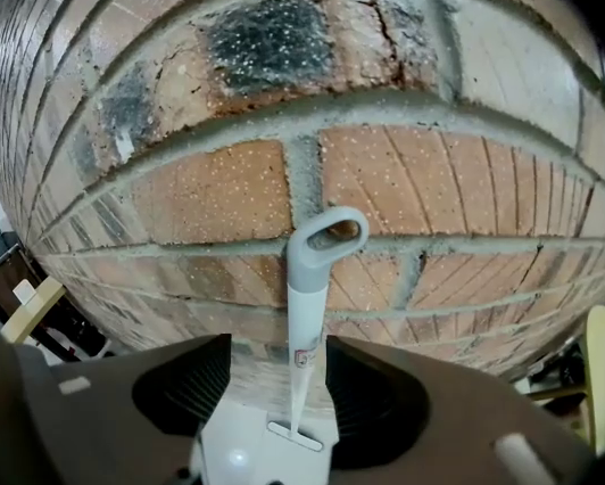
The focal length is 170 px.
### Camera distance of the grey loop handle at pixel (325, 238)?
Approximately 3.6 inches

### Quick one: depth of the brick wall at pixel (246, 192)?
Approximately 3.0 inches

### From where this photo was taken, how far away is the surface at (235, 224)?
Approximately 3.4 inches

